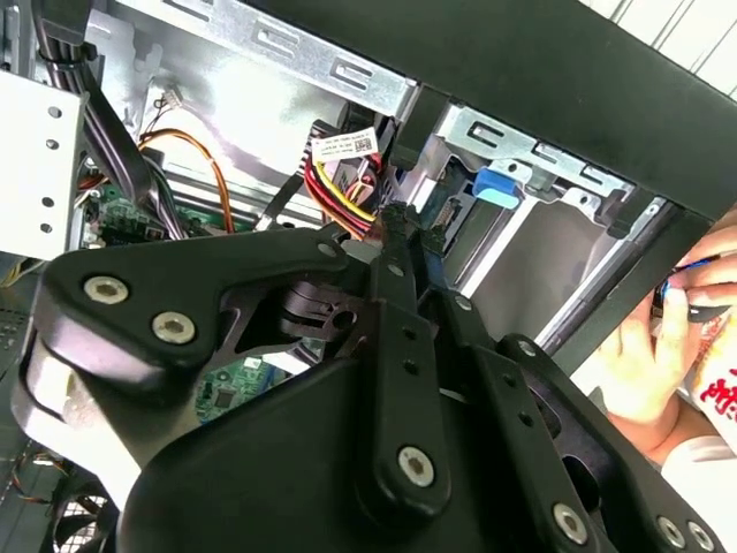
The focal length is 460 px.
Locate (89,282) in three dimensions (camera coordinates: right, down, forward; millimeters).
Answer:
(-43, 1, 70)

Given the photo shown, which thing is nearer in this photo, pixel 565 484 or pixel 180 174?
pixel 565 484

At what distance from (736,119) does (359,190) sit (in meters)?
0.153

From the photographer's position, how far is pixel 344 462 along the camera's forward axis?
0.222 feet

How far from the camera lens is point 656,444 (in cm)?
59.0

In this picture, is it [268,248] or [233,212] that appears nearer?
[268,248]

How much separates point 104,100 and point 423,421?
0.158 meters

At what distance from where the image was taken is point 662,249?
17.7cm

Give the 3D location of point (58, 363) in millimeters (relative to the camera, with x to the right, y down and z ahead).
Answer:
(-46, 13, 68)

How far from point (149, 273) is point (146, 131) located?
0.227 metres

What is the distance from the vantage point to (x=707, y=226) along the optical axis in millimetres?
173

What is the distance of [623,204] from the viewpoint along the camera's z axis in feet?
0.556

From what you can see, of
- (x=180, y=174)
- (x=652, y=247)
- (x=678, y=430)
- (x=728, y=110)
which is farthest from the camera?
(x=678, y=430)

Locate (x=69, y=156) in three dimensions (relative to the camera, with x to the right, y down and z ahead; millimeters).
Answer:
(-90, -36, 137)

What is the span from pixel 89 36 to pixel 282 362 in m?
0.175

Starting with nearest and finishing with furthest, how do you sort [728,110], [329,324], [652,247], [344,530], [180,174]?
[344,530], [329,324], [728,110], [652,247], [180,174]

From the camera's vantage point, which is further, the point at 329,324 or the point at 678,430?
the point at 678,430

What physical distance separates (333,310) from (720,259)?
396 mm

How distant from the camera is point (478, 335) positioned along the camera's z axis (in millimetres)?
113

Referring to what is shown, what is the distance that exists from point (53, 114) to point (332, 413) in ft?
0.400

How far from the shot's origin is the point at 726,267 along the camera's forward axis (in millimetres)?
364

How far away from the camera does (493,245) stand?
18.9 cm

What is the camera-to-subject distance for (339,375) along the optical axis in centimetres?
8.4
